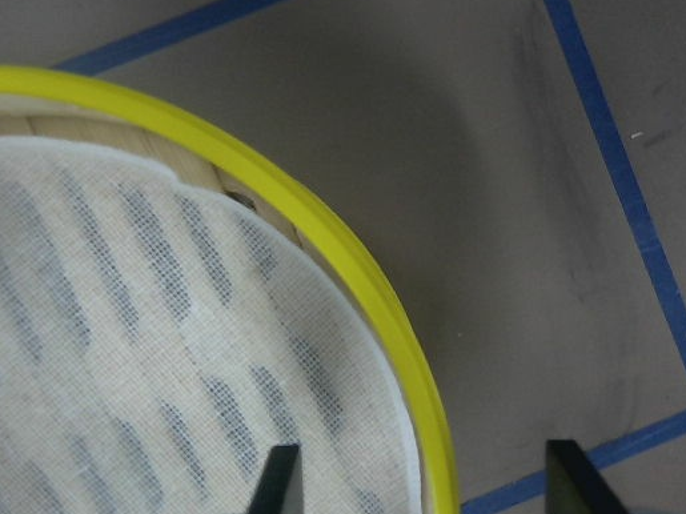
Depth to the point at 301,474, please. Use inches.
5.8 inches
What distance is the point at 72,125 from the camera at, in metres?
0.164 metres
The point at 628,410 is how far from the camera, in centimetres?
26.3 centimetres
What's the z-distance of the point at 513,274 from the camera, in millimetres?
262 millimetres
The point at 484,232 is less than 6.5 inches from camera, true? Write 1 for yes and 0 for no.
0
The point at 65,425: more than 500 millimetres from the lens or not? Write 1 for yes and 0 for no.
0
